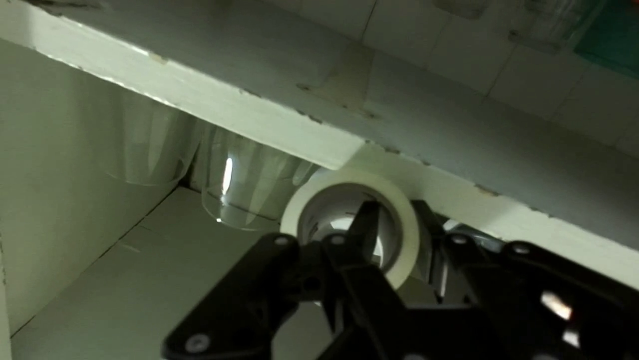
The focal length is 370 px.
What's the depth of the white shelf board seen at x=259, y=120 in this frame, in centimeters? Roughly 16.3 centimeters from the viewpoint.
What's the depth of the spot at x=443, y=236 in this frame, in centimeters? Roughly 12.8 centimeters from the viewpoint.
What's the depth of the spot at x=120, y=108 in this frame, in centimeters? Roughly 25.9 centimeters from the viewpoint.
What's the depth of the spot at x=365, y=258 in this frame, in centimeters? Roughly 11.4 centimeters from the viewpoint.
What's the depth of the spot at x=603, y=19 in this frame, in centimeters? Roughly 35.8 centimeters from the viewpoint.
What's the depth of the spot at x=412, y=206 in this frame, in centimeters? Roughly 15.4 centimeters from the viewpoint.
